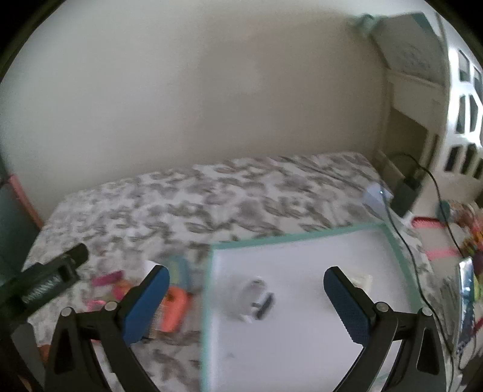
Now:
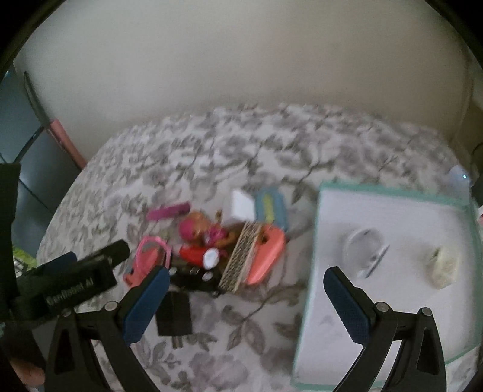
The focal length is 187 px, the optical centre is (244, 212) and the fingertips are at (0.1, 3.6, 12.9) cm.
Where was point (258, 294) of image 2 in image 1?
[174, 339]
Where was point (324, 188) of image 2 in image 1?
[216, 250]
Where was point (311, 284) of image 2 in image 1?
[208, 330]
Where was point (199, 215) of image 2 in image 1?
[128, 282]
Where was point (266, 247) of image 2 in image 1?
[173, 303]
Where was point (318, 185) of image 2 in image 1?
[212, 247]
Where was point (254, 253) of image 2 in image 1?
[164, 309]
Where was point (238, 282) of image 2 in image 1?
[156, 331]
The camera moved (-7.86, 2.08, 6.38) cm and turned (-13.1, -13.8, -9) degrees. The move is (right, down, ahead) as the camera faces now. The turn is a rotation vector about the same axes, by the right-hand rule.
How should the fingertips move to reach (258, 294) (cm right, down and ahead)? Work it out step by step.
Match in image 1: (174, 339)
Lens distortion: too large to triangulate
Estimated depth ≈ 19.1 cm
Right of the camera ≈ 1.5 cm
Down from the camera ≈ 9.0 cm
From the fingertips = (right, down, depth) - fingertips = (1.5, 9.0, 19.1) - (0.1, 3.6, 12.9) = (1.4, 5.4, 6.2) cm
Between the fingers? no
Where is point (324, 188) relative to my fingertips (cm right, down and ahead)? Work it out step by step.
Match in image 1: (216, 250)
Lens distortion: too large to triangulate
Estimated depth ≈ 22.0 cm
Right of the camera ≈ 10.0 cm
Down from the camera ≈ -3.0 cm
From the fingertips = (right, down, depth) - fingertips = (10.0, -3.0, 22.0) - (0.1, 3.6, 12.9) = (9.9, -6.6, 9.1) cm
Between the fingers? no
